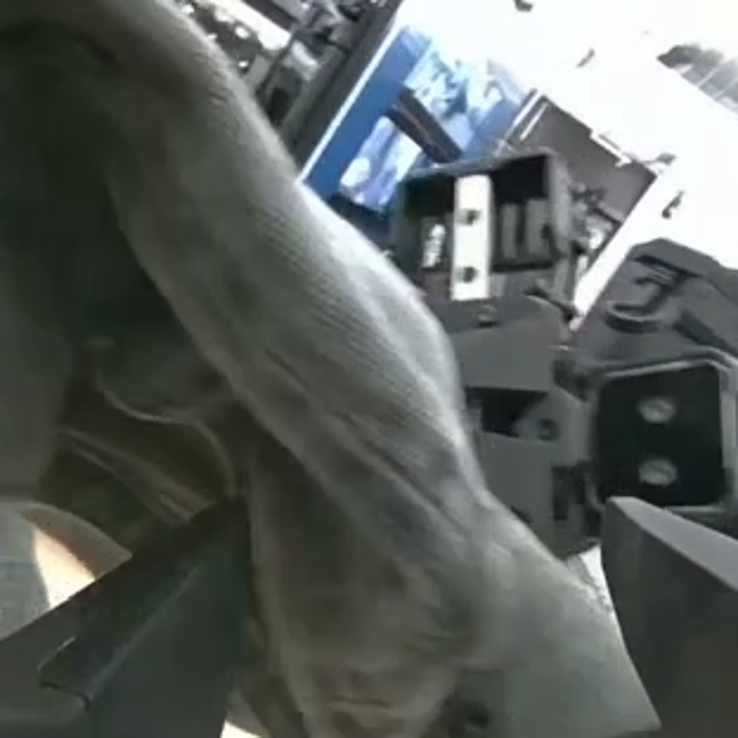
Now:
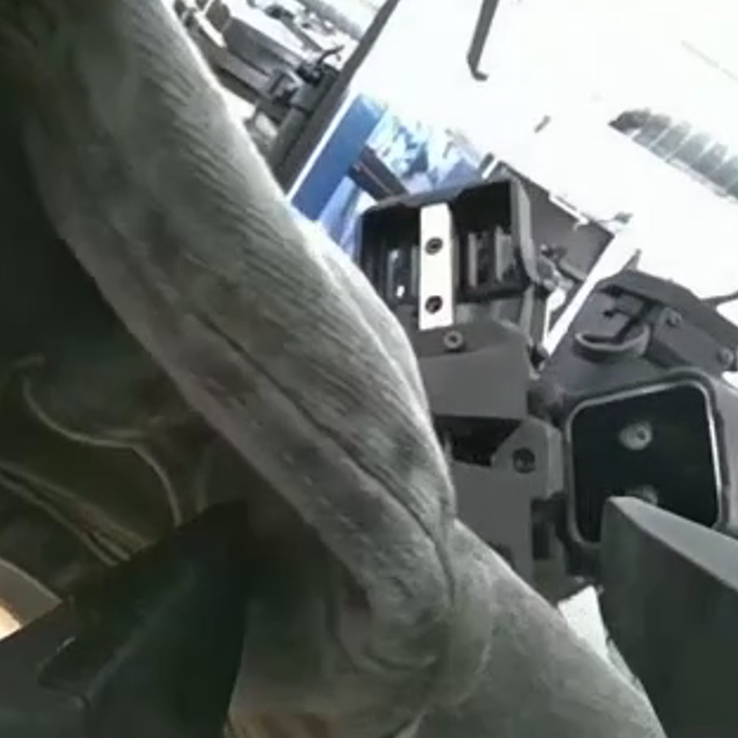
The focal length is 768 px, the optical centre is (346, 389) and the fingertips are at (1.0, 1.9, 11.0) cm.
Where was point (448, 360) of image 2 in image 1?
[480, 334]
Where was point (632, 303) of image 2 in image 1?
[665, 273]
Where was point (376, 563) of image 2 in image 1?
[414, 557]
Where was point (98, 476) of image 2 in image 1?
[159, 444]
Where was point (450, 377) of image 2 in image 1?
[482, 351]
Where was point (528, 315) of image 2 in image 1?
[561, 280]
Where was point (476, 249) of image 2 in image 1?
[511, 221]
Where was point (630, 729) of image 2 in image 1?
[626, 678]
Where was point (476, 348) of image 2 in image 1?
[508, 322]
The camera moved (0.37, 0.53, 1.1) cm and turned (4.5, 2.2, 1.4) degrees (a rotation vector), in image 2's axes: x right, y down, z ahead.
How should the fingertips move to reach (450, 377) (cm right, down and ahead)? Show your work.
In image 1: (482, 351)
Lens distortion: small, but the point shifts too little to triangulate reliably
Estimated depth ≈ 20.2 cm
Right of the camera = (x - centre x) * depth / focal length = (450 - 346) * 20.2 / 768 = 2.7 cm
Down from the camera = (y - centre y) * depth / focal length = (377 - 389) * 20.2 / 768 = -0.3 cm
Offset = (right, down, depth) - fingertips = (2.7, -0.3, 20.2) - (1.0, 1.9, 11.0) = (1.7, -2.2, 9.2) cm
Between the fingers? no
